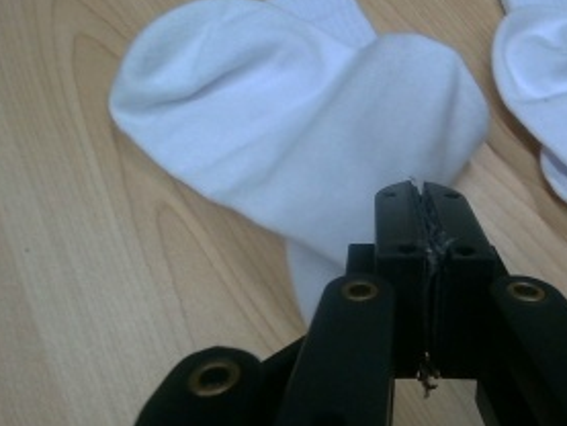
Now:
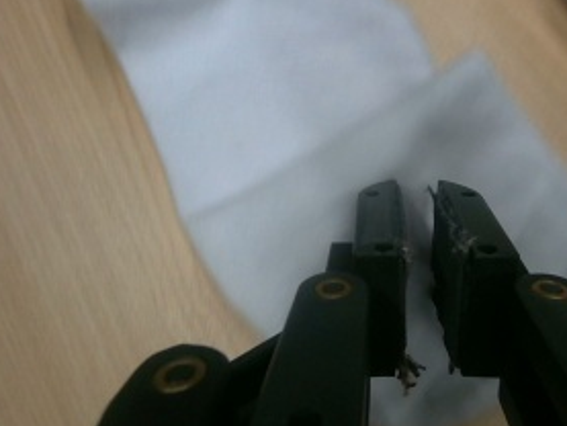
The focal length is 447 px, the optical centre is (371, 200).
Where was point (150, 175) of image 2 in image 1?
hidden
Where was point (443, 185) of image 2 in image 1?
moved
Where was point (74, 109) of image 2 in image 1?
[140, 299]
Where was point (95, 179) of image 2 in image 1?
[155, 365]
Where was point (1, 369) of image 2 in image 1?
out of view
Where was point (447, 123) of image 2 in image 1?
hidden
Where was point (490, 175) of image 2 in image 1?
hidden
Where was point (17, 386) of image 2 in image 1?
out of view
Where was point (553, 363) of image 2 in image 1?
on the gripper
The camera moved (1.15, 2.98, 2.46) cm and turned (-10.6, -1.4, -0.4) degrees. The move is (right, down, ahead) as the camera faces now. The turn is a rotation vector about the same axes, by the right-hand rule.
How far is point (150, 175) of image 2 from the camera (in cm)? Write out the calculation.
Same point in image 1: hidden, so can't triangulate
Depth by eye ≈ 12.0 cm
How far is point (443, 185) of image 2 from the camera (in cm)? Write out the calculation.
Same point in image 1: it moved, so can't triangulate
Depth by eye ≈ 10.0 cm
